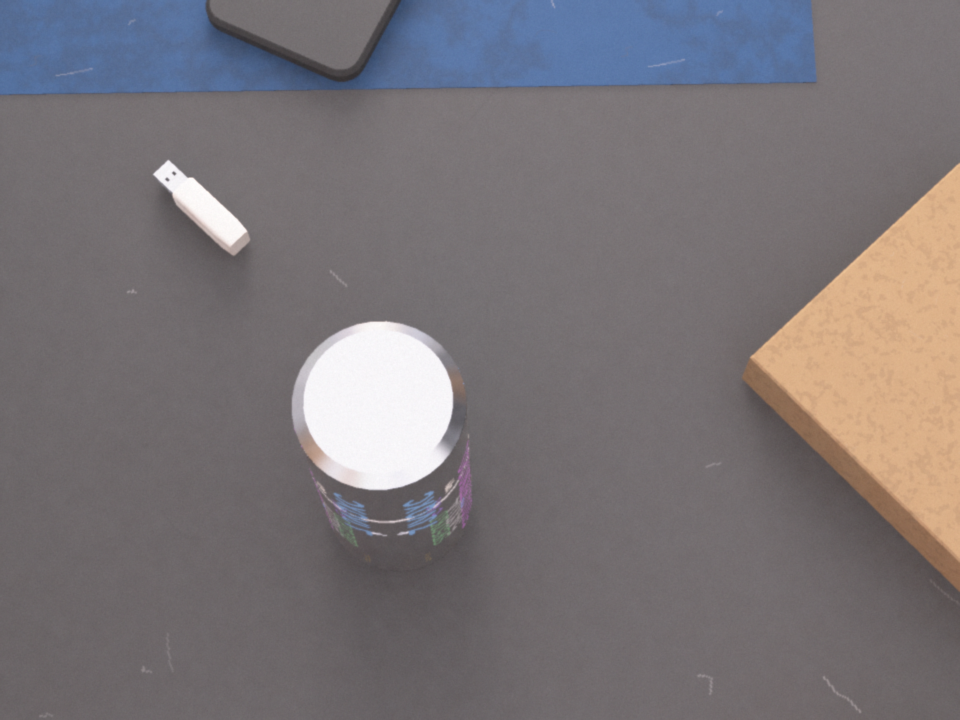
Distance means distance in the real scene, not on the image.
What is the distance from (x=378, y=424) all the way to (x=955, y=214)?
0.836ft

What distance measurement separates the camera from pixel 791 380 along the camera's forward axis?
2.294 ft

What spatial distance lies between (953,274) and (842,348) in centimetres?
5.0

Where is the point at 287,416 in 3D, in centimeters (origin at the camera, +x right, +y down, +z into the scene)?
(-7.2, 2.1, 72.5)

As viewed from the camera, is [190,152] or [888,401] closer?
[888,401]

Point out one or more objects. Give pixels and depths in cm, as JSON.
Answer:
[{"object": "plug", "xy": [203, 209], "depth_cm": 73.7}]

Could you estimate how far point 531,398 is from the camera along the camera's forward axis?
726mm

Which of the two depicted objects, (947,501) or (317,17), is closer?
(947,501)

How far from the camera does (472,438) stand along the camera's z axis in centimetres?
72.2

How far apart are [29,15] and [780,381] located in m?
0.33

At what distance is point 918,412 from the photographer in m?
0.69

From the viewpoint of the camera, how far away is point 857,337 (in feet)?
2.31

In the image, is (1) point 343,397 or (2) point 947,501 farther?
(2) point 947,501

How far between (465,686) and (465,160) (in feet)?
0.67

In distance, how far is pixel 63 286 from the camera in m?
0.74

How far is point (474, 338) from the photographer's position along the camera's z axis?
0.73 meters

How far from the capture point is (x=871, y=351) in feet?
2.30

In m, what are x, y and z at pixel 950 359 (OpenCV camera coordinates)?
(0.169, 0.000, 0.701)
